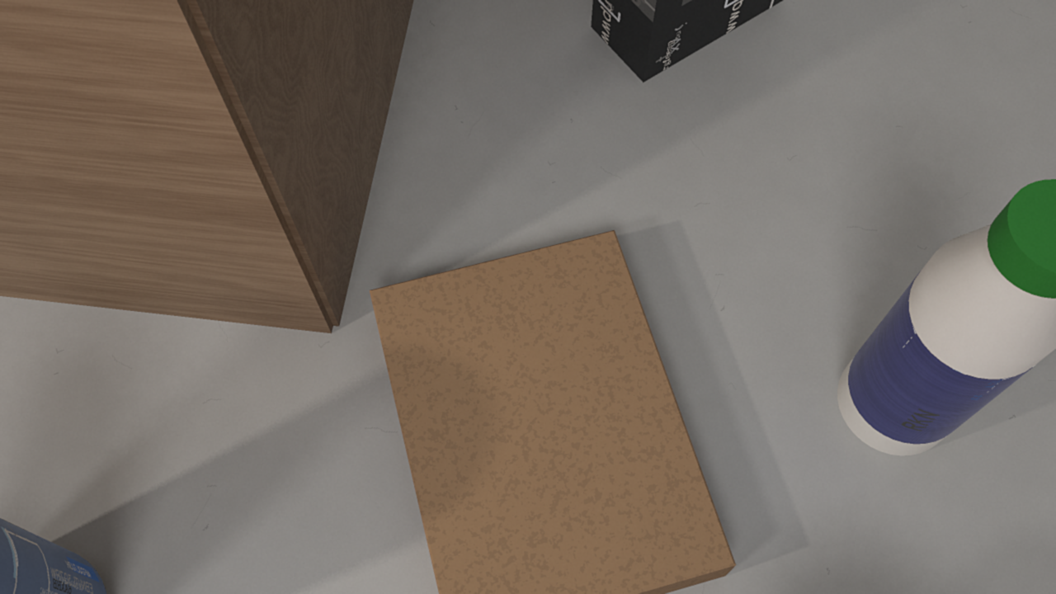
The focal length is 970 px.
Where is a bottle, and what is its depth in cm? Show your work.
Position in the image: (959, 331)
Edges: (923, 267), (1015, 381)
Size in the image = √((1015 - 923)² + (381 - 267)²) = 146 px
Physical size ≈ 4.5 cm
Depth = focal length × physical size / size in the image = 970 × 4.5 / 146 = 29.9 cm
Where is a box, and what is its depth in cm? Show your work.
Position in the image: (546, 429)
Edges: (410, 468), (676, 402)
Size in the image = √((676 - 410)² + (468 - 402)²) = 274 px
Physical size ≈ 10.0 cm
Depth = focal length × physical size / size in the image = 970 × 10.0 / 274 = 35.4 cm
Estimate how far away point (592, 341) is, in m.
0.370
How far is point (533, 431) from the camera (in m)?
0.354
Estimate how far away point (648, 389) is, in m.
0.361
